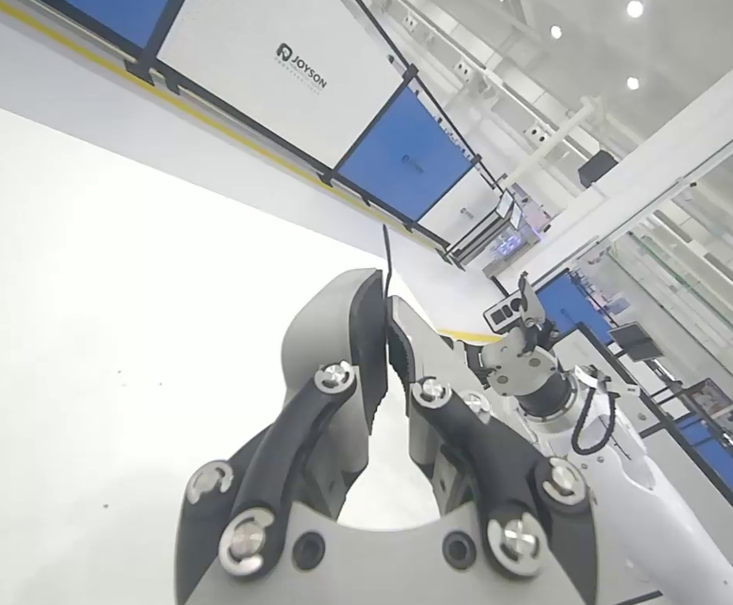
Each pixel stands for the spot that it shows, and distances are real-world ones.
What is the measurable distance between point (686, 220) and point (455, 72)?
378.9 cm

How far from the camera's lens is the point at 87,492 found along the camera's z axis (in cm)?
21.5

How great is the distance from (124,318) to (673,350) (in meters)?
5.712

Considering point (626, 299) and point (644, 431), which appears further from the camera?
point (626, 299)

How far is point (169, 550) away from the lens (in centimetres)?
22.3

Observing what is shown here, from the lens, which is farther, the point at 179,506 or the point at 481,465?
the point at 179,506

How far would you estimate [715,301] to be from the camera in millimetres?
4052

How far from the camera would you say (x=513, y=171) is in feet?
15.863

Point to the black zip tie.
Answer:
(389, 267)

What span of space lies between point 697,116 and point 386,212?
2.657 metres

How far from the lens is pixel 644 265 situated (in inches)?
173.78

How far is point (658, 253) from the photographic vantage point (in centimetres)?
431.5

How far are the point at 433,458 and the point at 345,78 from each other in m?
2.473

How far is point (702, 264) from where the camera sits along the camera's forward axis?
408.8cm

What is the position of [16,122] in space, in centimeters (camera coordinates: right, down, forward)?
(-33.8, -17.5, 35.4)

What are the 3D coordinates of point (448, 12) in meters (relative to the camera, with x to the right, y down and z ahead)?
(1.298, -4.572, 5.433)

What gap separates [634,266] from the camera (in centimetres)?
448.7

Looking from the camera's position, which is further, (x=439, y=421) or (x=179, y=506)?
(x=179, y=506)
